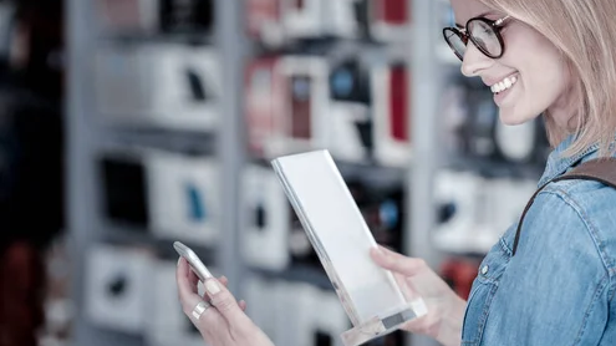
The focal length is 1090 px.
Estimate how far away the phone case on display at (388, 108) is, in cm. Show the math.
Edges: (390, 64), (393, 166)
Physical size ≈ 37.0 cm
Size in pixels = sqrt((393 - 390)^2 + (166 - 64)^2) = 102 px
Depth = focal length * physical size / size in pixels = 1090 * 37.0 / 102 = 395.4 cm
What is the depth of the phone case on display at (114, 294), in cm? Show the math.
Edges: (120, 246), (120, 330)
Physical size ≈ 37.4 cm
Size in pixels = 330 - 246 = 84 px
Depth = focal length * physical size / size in pixels = 1090 * 37.4 / 84 = 485.3 cm
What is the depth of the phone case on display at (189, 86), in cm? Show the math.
Edges: (185, 44), (185, 127)
Physical size ≈ 35.2 cm
Size in pixels = 127 - 44 = 83 px
Depth = focal length * physical size / size in pixels = 1090 * 35.2 / 83 = 462.3 cm
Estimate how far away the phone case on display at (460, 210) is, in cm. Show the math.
Edges: (457, 170), (452, 252)
Physical size ≈ 29.1 cm
Size in pixels = sqrt((457 - 452)^2 + (252 - 170)^2) = 82 px
Depth = focal length * physical size / size in pixels = 1090 * 29.1 / 82 = 386.8 cm
